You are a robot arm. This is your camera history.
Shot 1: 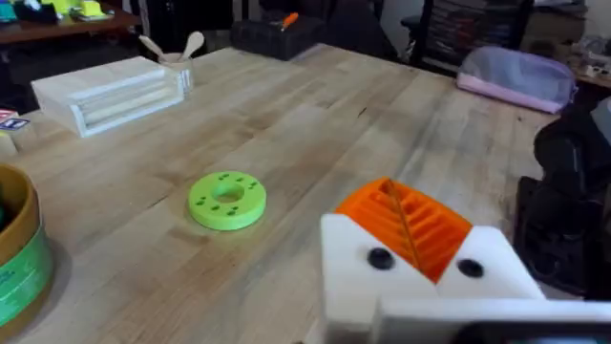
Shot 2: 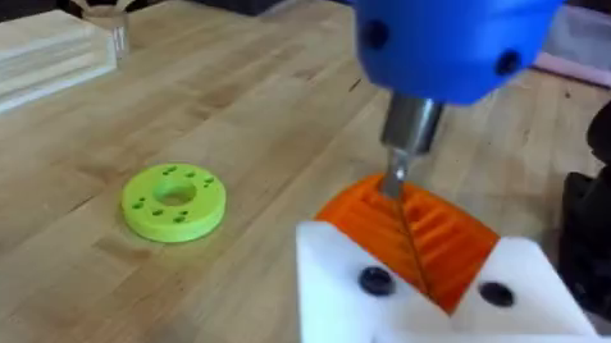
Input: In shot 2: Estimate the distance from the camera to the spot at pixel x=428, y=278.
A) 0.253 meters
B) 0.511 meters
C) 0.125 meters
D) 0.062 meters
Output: C
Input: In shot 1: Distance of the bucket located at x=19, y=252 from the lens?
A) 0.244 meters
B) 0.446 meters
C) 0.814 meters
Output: A
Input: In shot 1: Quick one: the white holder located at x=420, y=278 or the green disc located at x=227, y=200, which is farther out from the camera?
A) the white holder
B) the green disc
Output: B
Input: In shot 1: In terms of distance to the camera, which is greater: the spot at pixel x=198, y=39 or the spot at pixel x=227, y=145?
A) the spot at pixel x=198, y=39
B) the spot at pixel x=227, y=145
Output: A
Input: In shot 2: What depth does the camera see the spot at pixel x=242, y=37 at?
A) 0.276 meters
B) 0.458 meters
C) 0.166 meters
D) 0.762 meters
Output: D
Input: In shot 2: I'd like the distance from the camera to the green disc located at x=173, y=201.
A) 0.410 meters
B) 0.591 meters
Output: A
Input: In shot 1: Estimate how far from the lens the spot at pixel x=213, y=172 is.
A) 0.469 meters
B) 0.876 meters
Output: A
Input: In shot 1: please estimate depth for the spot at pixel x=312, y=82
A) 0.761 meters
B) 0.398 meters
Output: A
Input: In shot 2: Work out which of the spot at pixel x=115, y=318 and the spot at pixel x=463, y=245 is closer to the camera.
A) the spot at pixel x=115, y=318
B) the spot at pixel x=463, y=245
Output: B
